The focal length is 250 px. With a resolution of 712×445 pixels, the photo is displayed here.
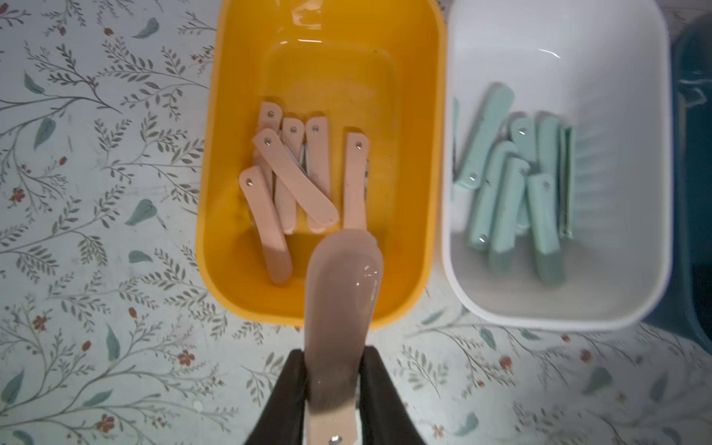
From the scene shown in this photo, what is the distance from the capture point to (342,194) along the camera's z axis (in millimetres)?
235

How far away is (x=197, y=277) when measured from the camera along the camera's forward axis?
0.775ft

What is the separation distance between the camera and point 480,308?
0.17 m

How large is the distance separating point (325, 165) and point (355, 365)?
0.558 feet

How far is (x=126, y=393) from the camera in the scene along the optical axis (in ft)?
0.77

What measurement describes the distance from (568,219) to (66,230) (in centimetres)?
46.7

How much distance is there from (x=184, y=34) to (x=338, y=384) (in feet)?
1.03

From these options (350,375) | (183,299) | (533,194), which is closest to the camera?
(350,375)

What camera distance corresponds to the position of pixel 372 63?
240 millimetres

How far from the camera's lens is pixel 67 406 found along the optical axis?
23.3cm

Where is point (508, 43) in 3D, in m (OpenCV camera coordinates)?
(0.156, -0.152, 0.228)

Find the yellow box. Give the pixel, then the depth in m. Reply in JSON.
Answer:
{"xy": [216, 193], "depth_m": 0.186}

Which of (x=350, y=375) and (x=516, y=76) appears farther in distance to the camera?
(x=516, y=76)

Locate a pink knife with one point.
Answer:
(342,284)

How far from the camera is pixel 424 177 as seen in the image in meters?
0.18

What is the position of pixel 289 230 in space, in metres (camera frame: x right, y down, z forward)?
(-0.044, 0.008, 0.221)

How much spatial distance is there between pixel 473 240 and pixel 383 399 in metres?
0.20

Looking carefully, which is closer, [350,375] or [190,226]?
[350,375]

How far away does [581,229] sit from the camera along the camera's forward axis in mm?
224
